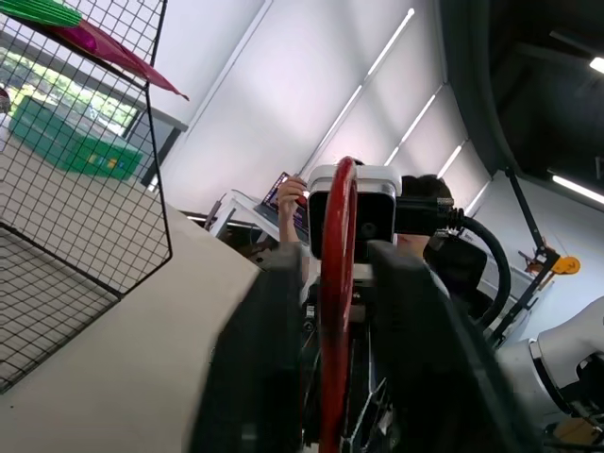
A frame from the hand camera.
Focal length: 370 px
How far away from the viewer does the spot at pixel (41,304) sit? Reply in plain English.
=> The spot at pixel (41,304) has a depth from the camera of 32.0 centimetres.
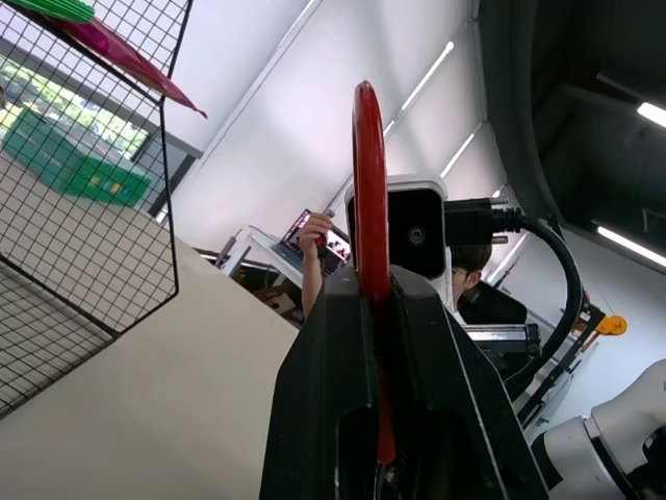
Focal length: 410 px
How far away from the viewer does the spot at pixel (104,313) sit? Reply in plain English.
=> The spot at pixel (104,313) has a depth from the camera of 40.0 centimetres.
